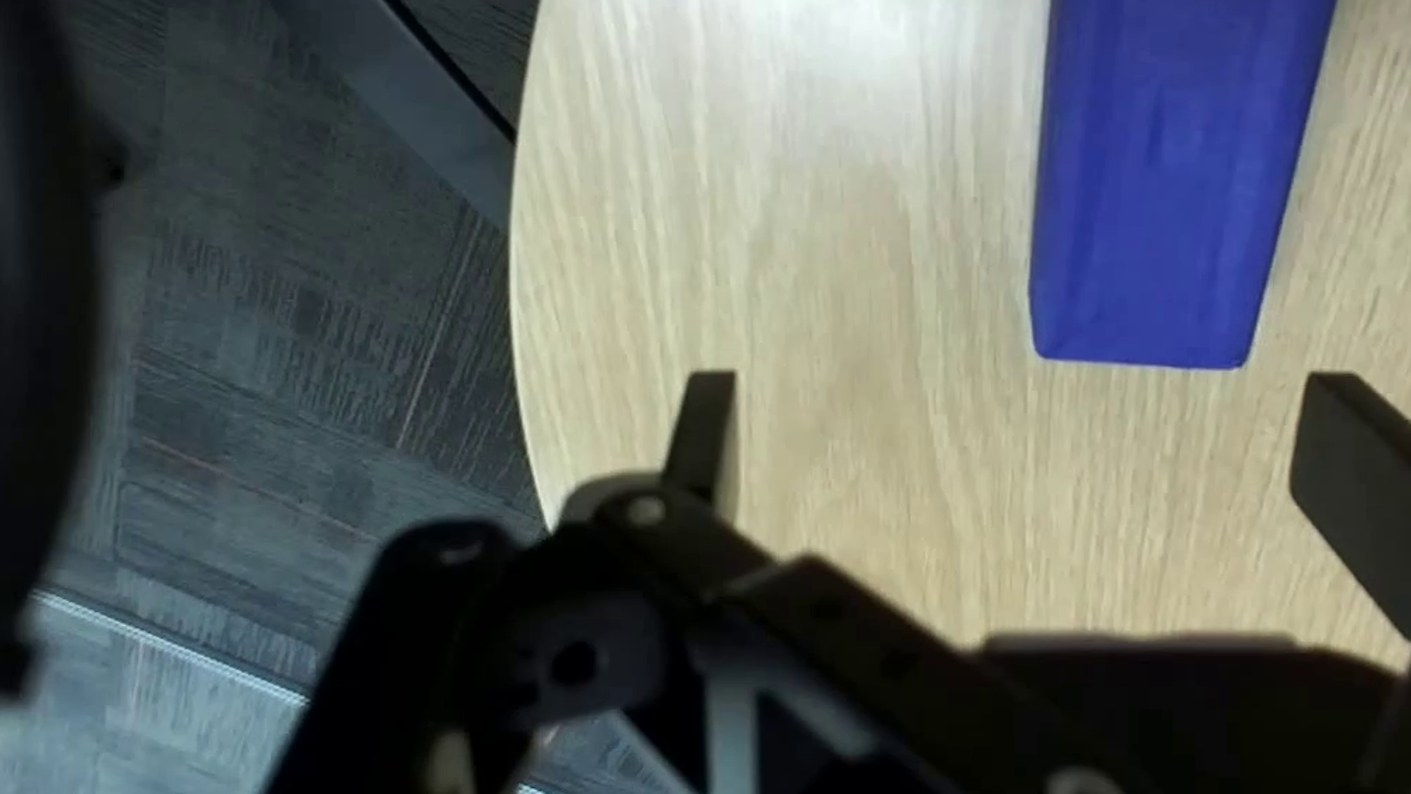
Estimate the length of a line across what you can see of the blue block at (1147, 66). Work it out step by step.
Physical size ≈ 5.3 cm
Edges: (1048, 57), (1315, 83)
Size in the image = √((1315 - 1048)² + (83 - 57)²) = 268 px
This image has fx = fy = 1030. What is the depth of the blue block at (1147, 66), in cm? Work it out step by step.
Distance from the camera = focal length · physical size / size in the image = 1030 · 5.3 / 268 = 20.4 cm
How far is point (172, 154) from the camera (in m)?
1.217
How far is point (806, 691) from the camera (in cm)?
8.3
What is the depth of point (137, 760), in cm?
215.8
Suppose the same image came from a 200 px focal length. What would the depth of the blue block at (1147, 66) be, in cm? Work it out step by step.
Distance from the camera = focal length · physical size / size in the image = 200 · 5.3 / 268 = 4.0 cm
